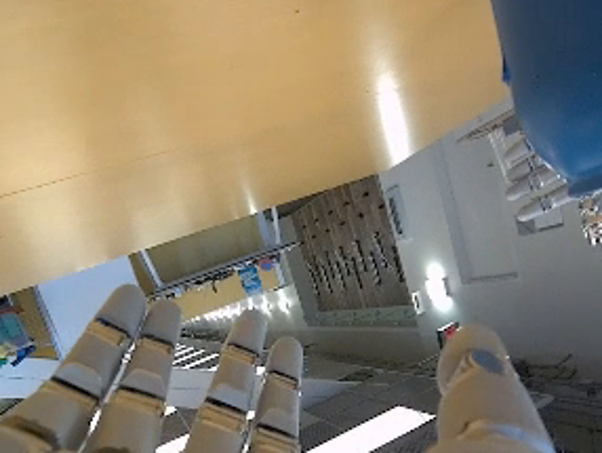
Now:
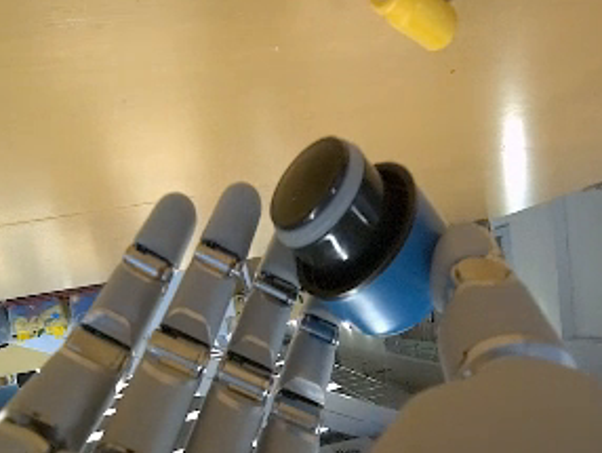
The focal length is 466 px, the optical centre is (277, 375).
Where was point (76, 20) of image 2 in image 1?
out of view
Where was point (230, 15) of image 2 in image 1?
out of view
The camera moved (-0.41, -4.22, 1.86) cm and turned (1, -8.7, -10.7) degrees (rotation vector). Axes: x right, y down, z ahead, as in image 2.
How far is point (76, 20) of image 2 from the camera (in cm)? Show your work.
In image 1: out of view, so can't triangulate
Depth by eye ≈ 23.3 cm
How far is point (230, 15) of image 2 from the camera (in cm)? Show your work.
In image 1: out of view, so can't triangulate
Depth by eye ≈ 24.8 cm
